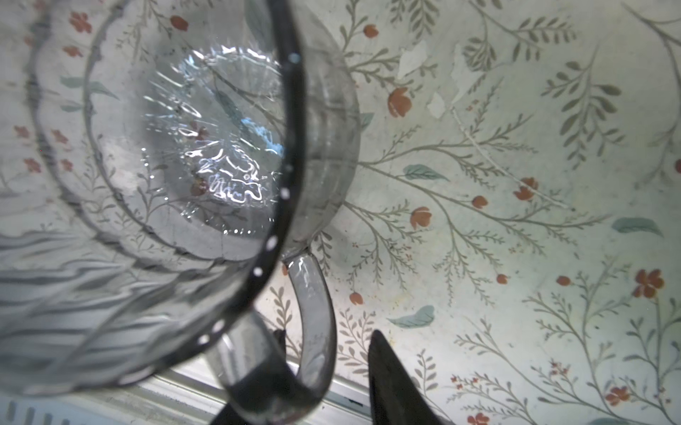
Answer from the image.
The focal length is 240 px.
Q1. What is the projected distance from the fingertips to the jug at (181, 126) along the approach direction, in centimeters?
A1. 6 centimeters.

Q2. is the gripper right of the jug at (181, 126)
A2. Yep.

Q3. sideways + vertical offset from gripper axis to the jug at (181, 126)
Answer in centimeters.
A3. Left: 7 centimeters; up: 7 centimeters.

